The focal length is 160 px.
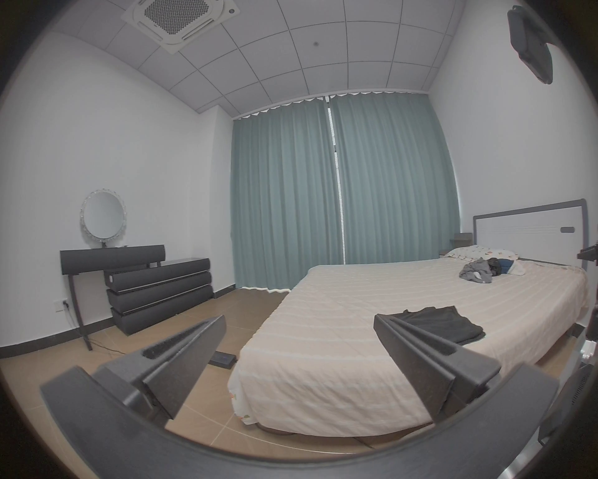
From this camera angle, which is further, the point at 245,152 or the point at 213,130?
the point at 245,152

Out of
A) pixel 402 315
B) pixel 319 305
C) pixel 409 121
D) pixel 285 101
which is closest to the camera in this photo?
pixel 402 315

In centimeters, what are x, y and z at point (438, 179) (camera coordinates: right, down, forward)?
(188.7, -81.1, 167.3)

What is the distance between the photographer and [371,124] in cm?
186.2

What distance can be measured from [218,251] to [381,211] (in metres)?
2.231

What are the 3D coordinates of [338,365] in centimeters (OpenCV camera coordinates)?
(10.1, 31.7, 33.7)

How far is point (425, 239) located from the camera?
1764 mm

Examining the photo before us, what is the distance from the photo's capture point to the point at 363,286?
0.931 m

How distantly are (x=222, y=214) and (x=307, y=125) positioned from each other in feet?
5.957

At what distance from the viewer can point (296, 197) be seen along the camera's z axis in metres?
2.148

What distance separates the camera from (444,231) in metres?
1.696

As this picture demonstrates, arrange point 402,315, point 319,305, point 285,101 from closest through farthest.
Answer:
point 402,315 → point 319,305 → point 285,101

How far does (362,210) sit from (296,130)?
59.57 inches

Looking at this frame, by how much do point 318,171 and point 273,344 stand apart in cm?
207.4

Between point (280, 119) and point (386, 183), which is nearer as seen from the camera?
point (386, 183)

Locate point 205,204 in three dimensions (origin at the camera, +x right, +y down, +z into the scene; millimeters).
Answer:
(-1246, -468, 1963)

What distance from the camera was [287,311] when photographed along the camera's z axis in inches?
25.97

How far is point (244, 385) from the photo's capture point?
35.6 centimetres

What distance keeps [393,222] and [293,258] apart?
4.558 ft

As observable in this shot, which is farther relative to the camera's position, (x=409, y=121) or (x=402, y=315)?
(x=409, y=121)

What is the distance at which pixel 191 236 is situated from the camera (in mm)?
2019

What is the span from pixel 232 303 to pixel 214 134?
93.92 inches

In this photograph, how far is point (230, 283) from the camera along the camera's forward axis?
2311 millimetres
